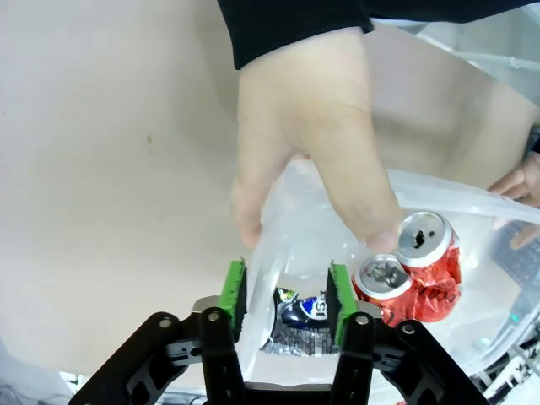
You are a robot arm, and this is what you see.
1. How far are point (29, 114) and point (106, 303) from each other?
Options: 2.0 inches | 9.4 inches | 4.3 inches | 0.9 inches
9.4 inches
2. How far are point (376, 39) and point (141, 202) from each other?
Options: 18.0 inches | 7.2 inches | 28.5 inches | 11.4 inches
11.4 inches
3. How far are point (159, 142) and point (47, 254) from each other?
Options: 7.4 inches | 58.1 inches | 14.7 inches | 29.2 inches
7.4 inches
4. Say the depth of point (376, 39).
Options: 14.9 inches | 6.8 inches | 4.6 inches | 10.1 inches
10.1 inches
